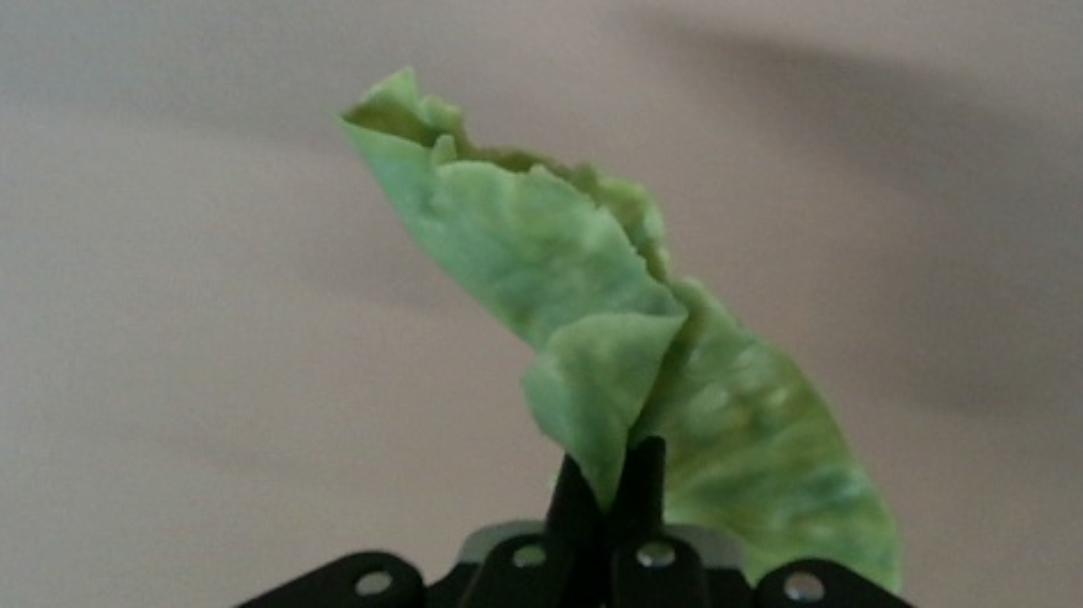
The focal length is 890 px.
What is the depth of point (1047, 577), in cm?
35.3
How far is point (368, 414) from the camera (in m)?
0.364
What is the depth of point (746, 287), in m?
0.315
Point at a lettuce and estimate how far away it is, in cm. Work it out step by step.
Pixel: (558, 248)
Edge pixels: (537, 418), (698, 284)
Apparent span = sqrt((698 - 537)^2 + (418 - 284)^2) = 209 px
Real span ≈ 3.4 cm
Depth = focal length * real span / apparent span = 890 * 3.4 / 209 = 14.5 cm
